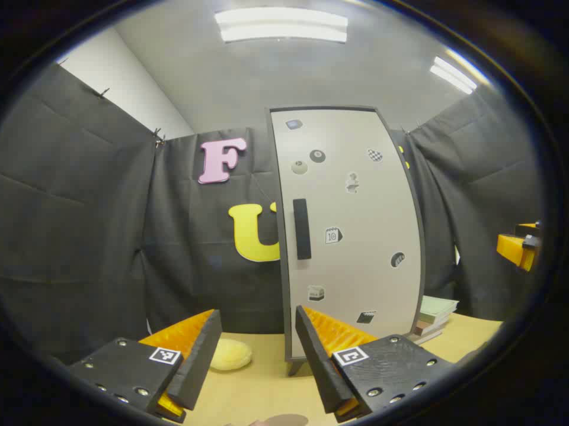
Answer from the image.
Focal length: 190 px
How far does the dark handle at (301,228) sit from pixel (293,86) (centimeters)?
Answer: Around 207.9 centimetres
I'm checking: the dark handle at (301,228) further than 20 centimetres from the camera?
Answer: Yes
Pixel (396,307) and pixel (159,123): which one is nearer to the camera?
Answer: Pixel (396,307)
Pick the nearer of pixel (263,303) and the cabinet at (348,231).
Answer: The cabinet at (348,231)
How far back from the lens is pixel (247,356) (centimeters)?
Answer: Around 43.0 centimetres
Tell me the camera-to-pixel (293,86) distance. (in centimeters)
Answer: Around 167.1 centimetres
